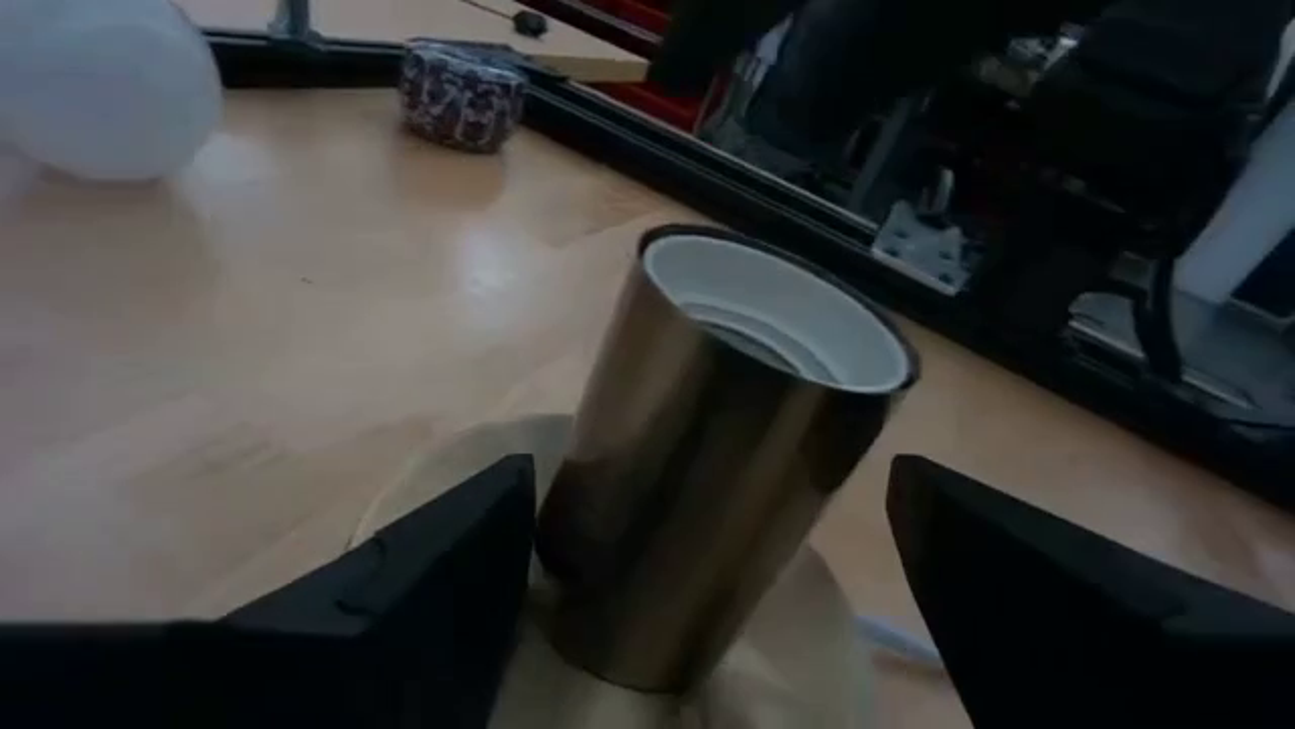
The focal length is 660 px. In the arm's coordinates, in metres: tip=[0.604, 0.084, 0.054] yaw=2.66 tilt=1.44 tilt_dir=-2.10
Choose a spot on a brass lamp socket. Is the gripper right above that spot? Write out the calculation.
Brass lamp socket: pixel (707, 487)
Going straight down, the gripper lands at: (622, 649)
Offset right in the image: about -0.006 m (measured parallel to the ground, though from here the point appears right of the landing spot)
Offset up in the image: about -0.014 m (measured parallel to the ground, though from here the point appears above the landing spot)
Image right, in the arm's axes = (cos(yaw), sin(yaw)) = (cos(2.66), sin(2.66)) = (-0.886, 0.463)
Image up, in the arm's axes = (-sin(yaw), cos(yaw)) = (-0.463, -0.886)
Move = offset right * image right + offset up * image up = -0.006 * (-0.886, 0.463) + (-0.014) * (-0.463, -0.886) = (0.012, 0.010) m
Goal = tip + move = (0.604, 0.084) + (0.012, 0.010) = (0.616, 0.094) m
Length of the move = sqrt(0.012^2 + 0.010^2) = 0.016 m
Lined up (within 0.02 m)? 0.016 < 0.02, so yes
